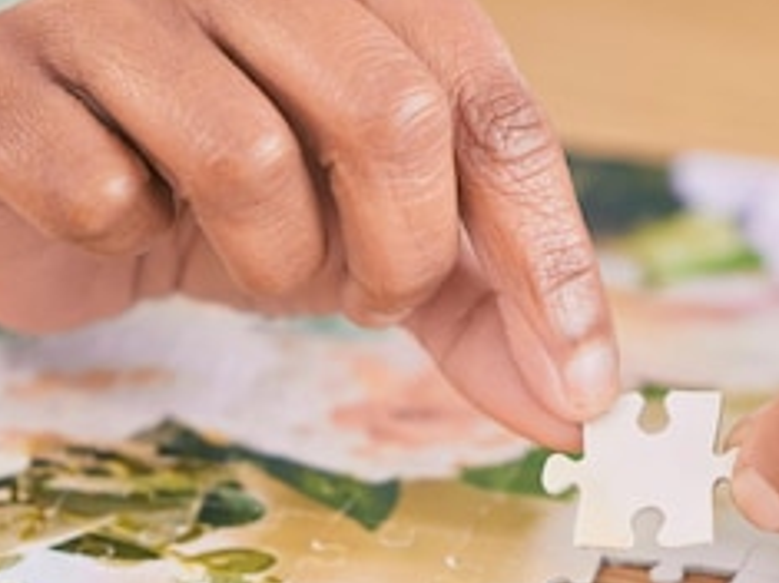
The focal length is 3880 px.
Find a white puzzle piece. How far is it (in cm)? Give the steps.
Pixel: (644, 472)
Edges: (578, 505), (717, 435)
Apparent span = √((717 − 578)² + (505 − 435)²) = 156 px
Real span ≈ 2.3 cm
Depth = focal length × real span / apparent span = 3880 × 2.3 / 156 = 57.2 cm
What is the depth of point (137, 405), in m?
0.636
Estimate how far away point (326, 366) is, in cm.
65.1
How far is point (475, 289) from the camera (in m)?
0.612
